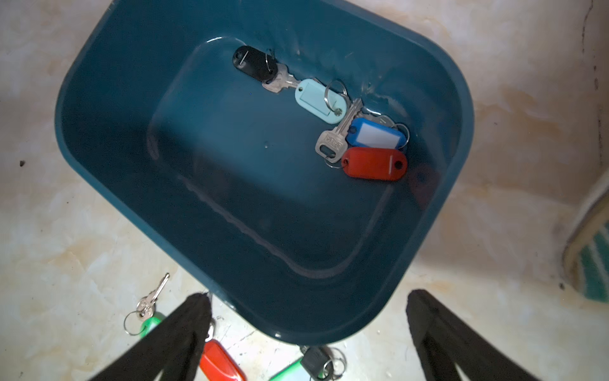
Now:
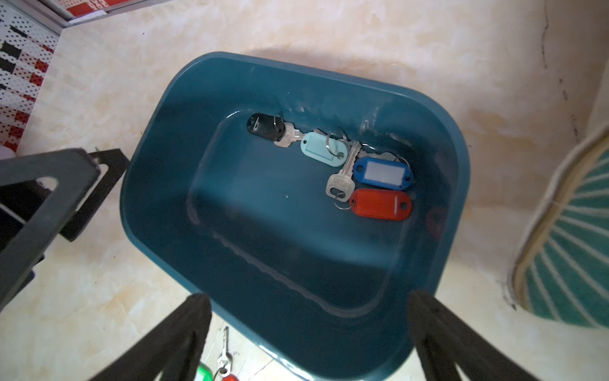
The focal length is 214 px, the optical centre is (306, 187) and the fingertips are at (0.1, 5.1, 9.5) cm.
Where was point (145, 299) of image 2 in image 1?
[109, 255]
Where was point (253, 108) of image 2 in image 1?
[240, 38]
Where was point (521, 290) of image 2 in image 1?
[574, 269]
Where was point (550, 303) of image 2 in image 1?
[607, 285]
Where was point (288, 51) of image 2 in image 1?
out of view
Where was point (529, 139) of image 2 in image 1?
[555, 124]
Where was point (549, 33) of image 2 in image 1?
[592, 16]
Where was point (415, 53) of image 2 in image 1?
[451, 12]
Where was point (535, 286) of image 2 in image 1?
[593, 266]
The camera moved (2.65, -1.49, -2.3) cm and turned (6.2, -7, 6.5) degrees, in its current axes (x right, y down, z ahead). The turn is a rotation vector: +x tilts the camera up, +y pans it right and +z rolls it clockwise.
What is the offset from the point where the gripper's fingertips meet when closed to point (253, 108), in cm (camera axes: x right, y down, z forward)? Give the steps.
Match in image 1: (240, 38)
Lens distortion: small, but non-square pixels can throw off triangulation
Depth ≈ 23.6 cm
Right of the camera ≈ -5.9 cm
Down from the camera ≈ -8.1 cm
From the fingertips = (right, down, depth) - fingertips = (-5.9, -8.1, 23.6) - (0.1, 5.1, 9.5) = (-6.0, -13.2, 14.1) cm
Between the fingers? no
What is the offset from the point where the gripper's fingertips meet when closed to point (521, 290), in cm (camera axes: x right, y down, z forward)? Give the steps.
Match in image 1: (574, 269)
Lens distortion: small
Without the rotation = (574, 269) rotated by (-6.2, 7, -6.5) degrees = (682, 275)
Parallax in x = 682 - 521 = 161 px
Pixels from centre = 682 - 306 = 376 px
Depth = (focal length * move right - pixels from centre * move ahead) / parallax = (214 * 2.65 - 376 * (-2.3)) / 161 = (567.1 - (-864.8)) / 161 = 1431.9 / 161 = 8.9 cm
Right of the camera ≈ 9.0 cm
Down from the camera ≈ 4.0 cm
From the fingertips = (right, down, depth) - fingertips = (9.0, 4.0, 8.9) - (0.1, 5.1, 9.5) = (8.9, -1.1, -0.6) cm
Between the fingers? no
